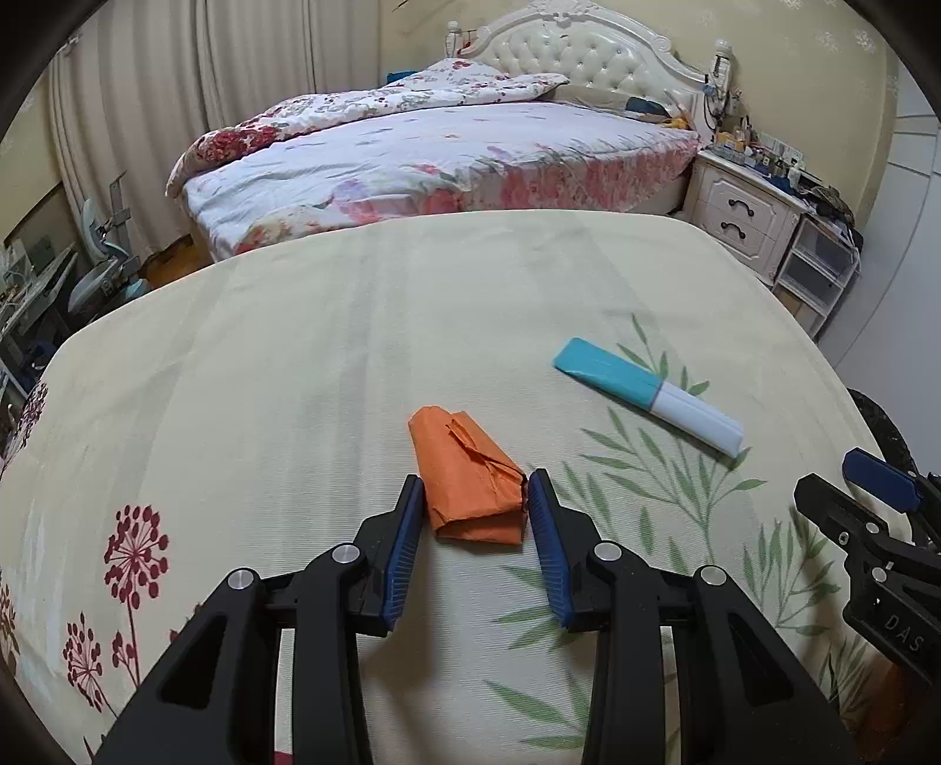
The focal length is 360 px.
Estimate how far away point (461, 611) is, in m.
0.100
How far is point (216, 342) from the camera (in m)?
0.179
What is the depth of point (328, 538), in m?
0.114
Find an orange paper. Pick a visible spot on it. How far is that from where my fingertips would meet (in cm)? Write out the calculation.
Where the fingertips would meet: pixel (475, 489), depth ≈ 13.1 cm
Orange paper: pixel (471, 482), depth ≈ 11.3 cm
Ahead = object depth − fingertip depth = 11.3 − 13.1 = -1.8 cm
Right of the fingertips ≈ -0.1 cm
Down from the fingertips ≈ -0.7 cm
Distance = √(ahead² + right² + down²) = √((-1.8)² + (-0.1)² + (-0.7)²) = 1.9 cm
